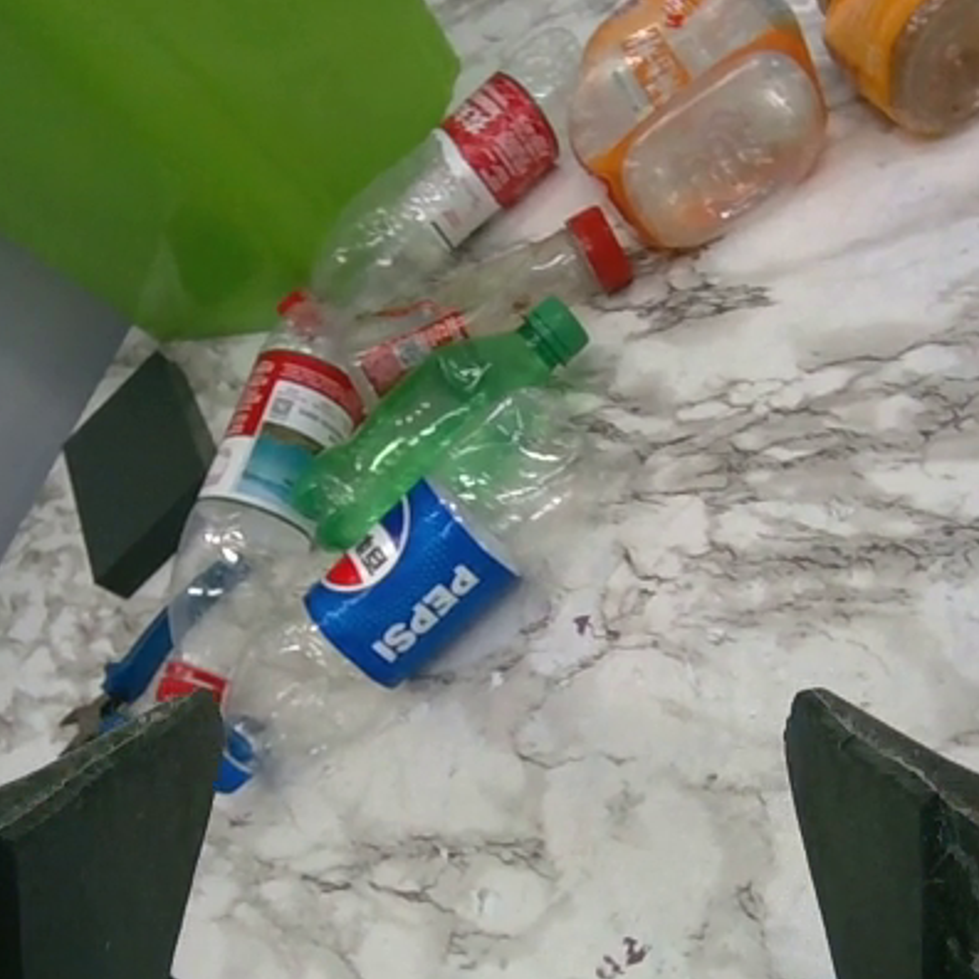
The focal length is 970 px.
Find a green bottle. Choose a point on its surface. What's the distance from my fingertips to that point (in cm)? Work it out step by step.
Where the fingertips would meet: at (498, 718), depth ≈ 14.9 cm
Green bottle: at (367, 473), depth ≈ 44.8 cm
Ahead = object depth − fingertip depth = 44.8 − 14.9 = 29.9 cm
Right of the fingertips ≈ -7.2 cm
Down from the fingertips ≈ -7.4 cm
Total distance = √(ahead² + right² + down²) = √(29.9² + (-7.2)² + (-7.4)²) = 31.6 cm
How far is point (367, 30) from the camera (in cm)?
59.4
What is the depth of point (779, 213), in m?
0.459
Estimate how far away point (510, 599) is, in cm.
44.3
